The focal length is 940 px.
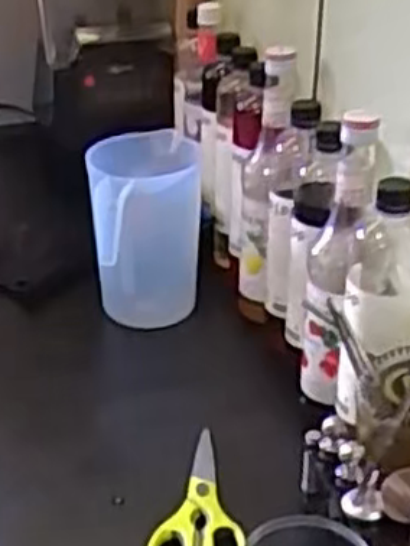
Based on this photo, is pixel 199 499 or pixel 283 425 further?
pixel 283 425

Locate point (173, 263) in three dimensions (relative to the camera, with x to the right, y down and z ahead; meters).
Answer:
(-0.035, -0.010, 1.067)

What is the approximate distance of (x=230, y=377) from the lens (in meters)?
1.021

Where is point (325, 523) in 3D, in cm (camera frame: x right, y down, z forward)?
(8.8, 18.4, 69.3)

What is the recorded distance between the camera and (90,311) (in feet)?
3.873

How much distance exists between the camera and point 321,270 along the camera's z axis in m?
0.896

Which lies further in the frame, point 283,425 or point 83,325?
point 83,325

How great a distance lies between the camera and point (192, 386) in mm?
1017

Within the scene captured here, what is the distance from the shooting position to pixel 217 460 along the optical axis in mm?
933

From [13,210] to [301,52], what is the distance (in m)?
0.693

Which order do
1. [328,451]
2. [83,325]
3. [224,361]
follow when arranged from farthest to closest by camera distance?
[83,325] → [224,361] → [328,451]

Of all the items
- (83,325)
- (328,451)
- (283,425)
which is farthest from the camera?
(83,325)

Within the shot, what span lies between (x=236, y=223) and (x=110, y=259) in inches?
7.01

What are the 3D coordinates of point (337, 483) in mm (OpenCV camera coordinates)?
(112, 178, 805)

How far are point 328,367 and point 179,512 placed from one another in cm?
20.8

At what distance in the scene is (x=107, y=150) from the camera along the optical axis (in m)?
1.145

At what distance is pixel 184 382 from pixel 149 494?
0.190m

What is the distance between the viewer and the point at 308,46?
1.016 meters

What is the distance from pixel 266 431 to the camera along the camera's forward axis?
3.085 ft

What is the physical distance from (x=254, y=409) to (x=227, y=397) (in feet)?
0.119

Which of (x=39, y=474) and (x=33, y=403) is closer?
(x=39, y=474)

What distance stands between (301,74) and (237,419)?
381 millimetres

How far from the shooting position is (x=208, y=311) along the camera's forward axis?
114.5cm
